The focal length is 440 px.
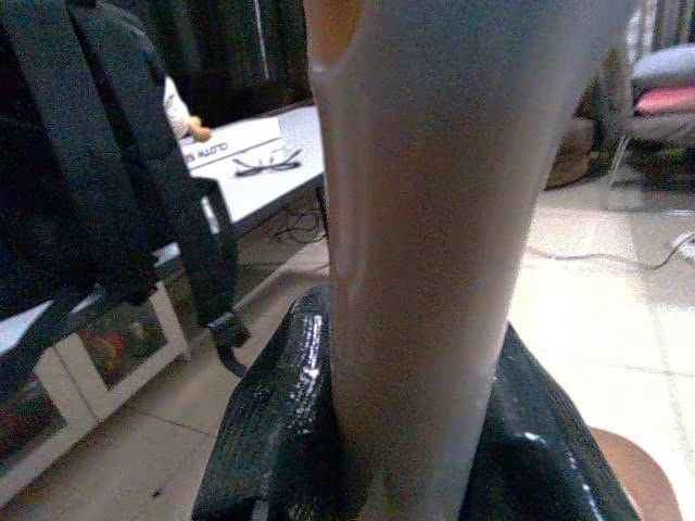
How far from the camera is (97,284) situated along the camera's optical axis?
0.443m

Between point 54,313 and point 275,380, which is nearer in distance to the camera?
point 275,380

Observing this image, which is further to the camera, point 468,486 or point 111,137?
point 111,137

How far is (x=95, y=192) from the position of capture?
0.386m

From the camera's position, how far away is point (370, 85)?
5.4 centimetres

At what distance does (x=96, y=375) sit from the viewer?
1.135 metres

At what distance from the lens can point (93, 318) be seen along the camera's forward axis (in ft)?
1.502

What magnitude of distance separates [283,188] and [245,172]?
6.49 inches

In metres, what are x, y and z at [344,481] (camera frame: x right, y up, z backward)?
(-0.001, -0.031, -0.062)

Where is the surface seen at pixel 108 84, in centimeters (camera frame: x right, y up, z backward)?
(-21.4, 15.4, -39.0)

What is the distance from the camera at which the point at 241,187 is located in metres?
0.765

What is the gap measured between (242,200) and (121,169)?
0.300m

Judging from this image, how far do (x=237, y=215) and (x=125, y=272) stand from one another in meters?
0.223

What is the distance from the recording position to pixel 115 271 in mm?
418

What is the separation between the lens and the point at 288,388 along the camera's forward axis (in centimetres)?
6.0

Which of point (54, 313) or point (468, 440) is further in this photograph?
point (54, 313)
